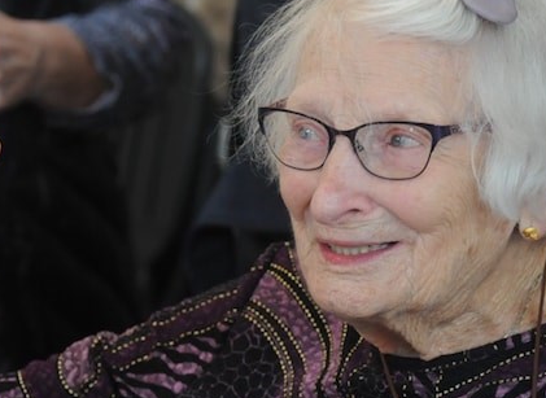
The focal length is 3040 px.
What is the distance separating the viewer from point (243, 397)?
359 cm

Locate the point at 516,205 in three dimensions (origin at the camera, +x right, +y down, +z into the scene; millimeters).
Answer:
(264, 7, 3293)

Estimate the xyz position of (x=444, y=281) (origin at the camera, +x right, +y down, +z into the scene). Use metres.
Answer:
(0.19, 0.09, 3.29)

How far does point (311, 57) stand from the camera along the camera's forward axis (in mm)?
3430

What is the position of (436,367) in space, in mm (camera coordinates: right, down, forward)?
(181, 187, 3373)

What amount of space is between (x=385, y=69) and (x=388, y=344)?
400 millimetres

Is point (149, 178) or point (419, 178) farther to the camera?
point (149, 178)

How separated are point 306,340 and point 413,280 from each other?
0.40 meters

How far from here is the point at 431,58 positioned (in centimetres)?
324

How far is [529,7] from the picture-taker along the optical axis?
3.34 m

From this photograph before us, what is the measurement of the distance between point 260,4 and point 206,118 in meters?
2.75

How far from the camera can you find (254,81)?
3.77m

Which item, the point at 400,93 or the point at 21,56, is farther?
the point at 21,56

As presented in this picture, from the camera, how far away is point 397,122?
3.21m

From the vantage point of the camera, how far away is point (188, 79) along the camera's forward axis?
23.0 feet

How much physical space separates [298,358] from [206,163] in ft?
12.0

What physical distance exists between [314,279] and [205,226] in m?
1.29

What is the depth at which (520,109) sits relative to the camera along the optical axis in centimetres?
325

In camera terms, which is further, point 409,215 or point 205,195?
point 205,195

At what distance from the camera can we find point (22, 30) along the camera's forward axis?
4.60 m

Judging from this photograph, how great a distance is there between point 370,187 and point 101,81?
5.81 ft

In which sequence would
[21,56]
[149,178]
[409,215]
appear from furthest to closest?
[149,178] > [21,56] > [409,215]

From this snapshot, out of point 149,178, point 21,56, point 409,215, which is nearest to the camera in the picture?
point 409,215
